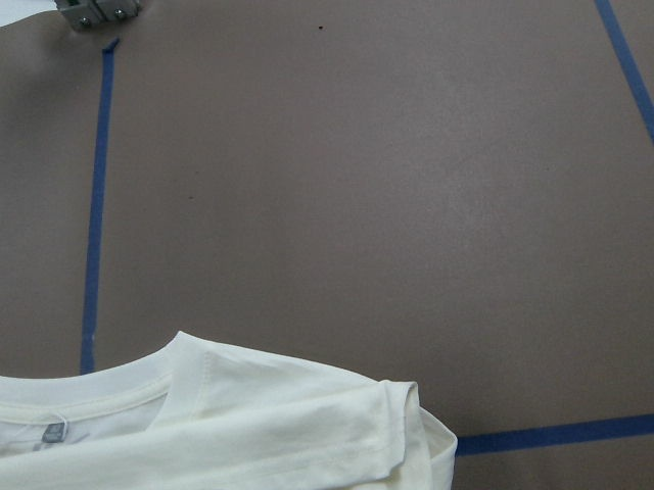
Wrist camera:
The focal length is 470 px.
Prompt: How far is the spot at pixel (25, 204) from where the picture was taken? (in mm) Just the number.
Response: 363

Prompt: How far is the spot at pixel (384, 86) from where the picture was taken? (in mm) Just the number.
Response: 357

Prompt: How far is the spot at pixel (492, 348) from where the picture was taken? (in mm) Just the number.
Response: 280

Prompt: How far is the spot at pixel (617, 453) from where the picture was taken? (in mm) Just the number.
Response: 252

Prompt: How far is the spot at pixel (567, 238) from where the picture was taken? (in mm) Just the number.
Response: 297

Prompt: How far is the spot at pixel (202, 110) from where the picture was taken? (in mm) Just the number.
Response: 373

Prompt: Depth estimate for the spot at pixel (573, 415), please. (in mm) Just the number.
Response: 261

